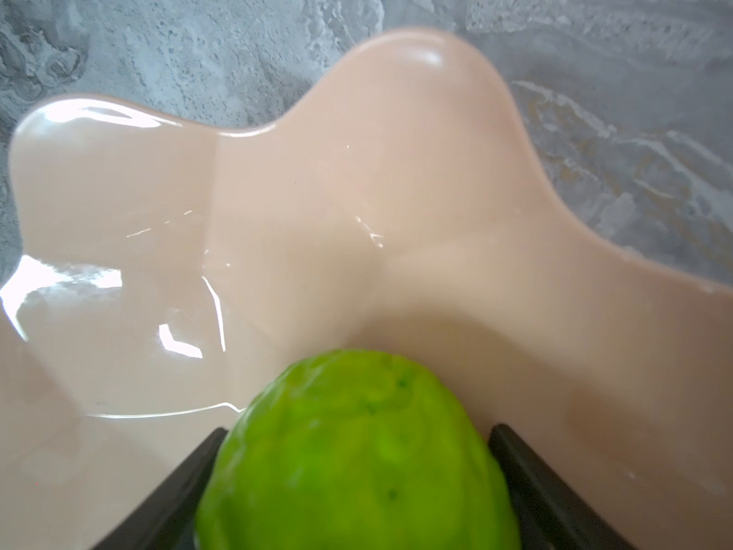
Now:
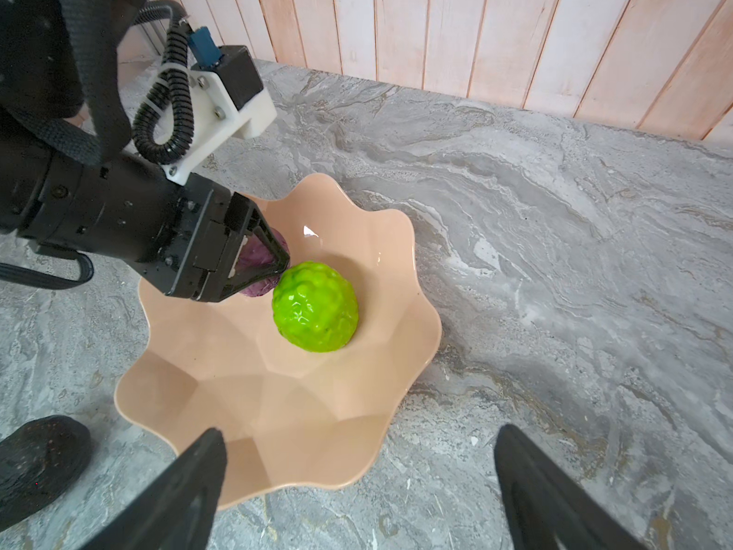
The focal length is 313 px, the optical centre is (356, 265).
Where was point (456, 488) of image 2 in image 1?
out of view
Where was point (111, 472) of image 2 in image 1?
out of view
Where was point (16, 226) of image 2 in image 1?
moved
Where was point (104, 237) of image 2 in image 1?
moved
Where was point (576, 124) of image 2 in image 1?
out of view
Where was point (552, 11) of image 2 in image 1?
out of view
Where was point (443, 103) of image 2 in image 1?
out of view
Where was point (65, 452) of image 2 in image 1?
out of view
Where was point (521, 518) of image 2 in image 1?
on the gripper
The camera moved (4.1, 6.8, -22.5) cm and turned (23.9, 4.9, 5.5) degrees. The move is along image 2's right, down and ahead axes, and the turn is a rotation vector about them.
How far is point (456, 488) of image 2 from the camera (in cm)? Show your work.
In image 1: out of view, so can't triangulate
Depth by eye ≈ 22.8 cm
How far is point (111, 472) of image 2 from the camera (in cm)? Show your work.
In image 1: out of view, so can't triangulate
Depth by eye ≈ 26.7 cm
